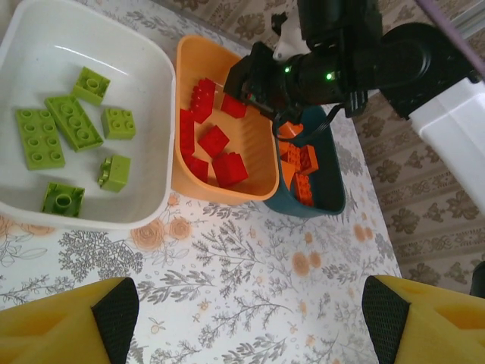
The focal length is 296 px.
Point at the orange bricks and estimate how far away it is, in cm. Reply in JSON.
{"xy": [299, 171], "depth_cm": 55.3}
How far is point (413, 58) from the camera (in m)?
0.221
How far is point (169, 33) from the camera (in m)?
0.486
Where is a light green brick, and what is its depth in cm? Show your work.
Position in the image: (73, 121)
Edge pixels: (57, 96), (89, 148)
Size in the image = sqrt((89 - 57)^2 + (148 - 96)^2) = 61 px
Physical size ≈ 6.6 cm
Distance from the camera = focal length * physical size / size in the image = 296 * 6.6 / 61 = 32.0 cm
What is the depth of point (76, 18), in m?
0.328
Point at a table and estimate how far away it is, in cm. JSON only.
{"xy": [250, 250], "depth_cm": 43.0}
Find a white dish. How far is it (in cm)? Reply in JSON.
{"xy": [143, 83], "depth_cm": 39.4}
